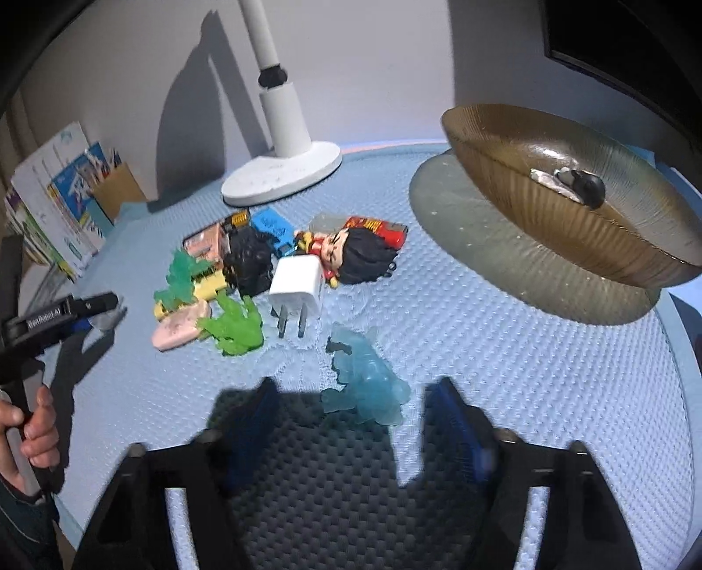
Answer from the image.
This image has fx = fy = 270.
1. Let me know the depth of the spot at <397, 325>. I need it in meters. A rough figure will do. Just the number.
0.15
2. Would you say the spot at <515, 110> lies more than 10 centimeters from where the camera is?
Yes.
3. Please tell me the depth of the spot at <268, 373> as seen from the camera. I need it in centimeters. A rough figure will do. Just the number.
14
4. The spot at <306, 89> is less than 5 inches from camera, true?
No.
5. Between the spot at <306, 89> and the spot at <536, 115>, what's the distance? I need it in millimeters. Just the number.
304
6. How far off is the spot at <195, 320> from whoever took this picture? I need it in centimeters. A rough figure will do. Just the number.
16
